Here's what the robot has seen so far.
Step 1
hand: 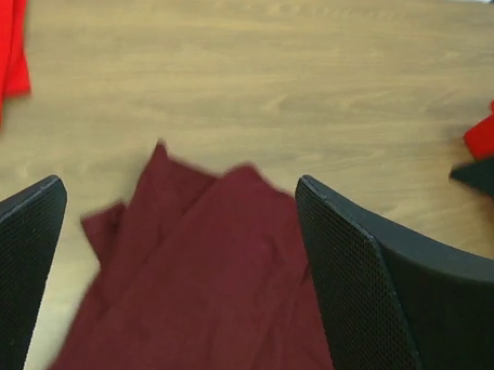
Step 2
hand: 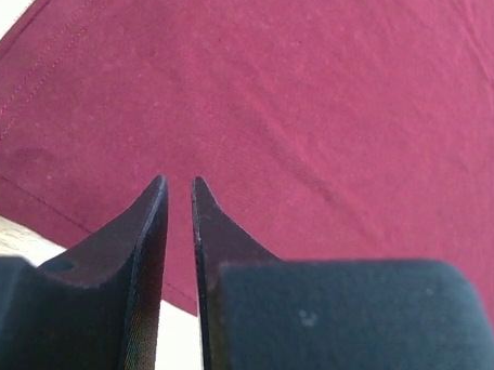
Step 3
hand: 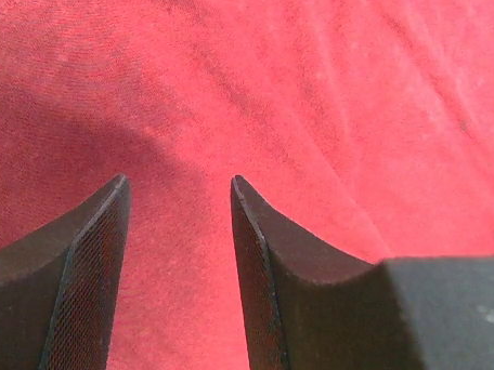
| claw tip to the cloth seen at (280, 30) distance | 84 mm |
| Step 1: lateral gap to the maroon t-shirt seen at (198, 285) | right: 9 mm |
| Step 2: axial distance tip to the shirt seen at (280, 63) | 133 mm |
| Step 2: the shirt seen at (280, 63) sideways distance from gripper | right: 62 mm |
